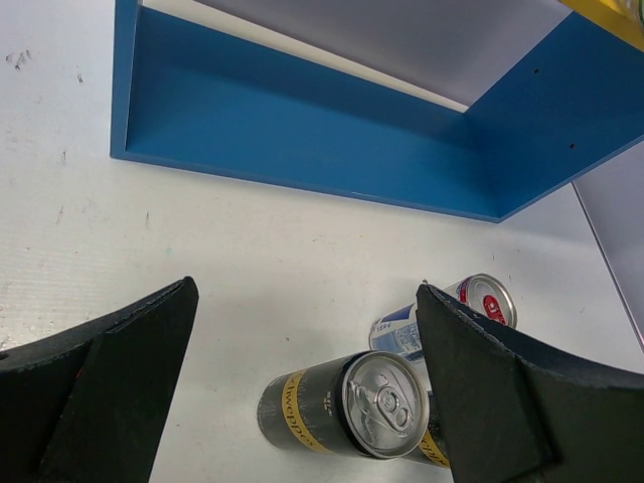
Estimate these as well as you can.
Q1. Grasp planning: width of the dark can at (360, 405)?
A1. ~50 mm.

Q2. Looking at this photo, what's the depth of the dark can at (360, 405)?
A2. ~204 mm.

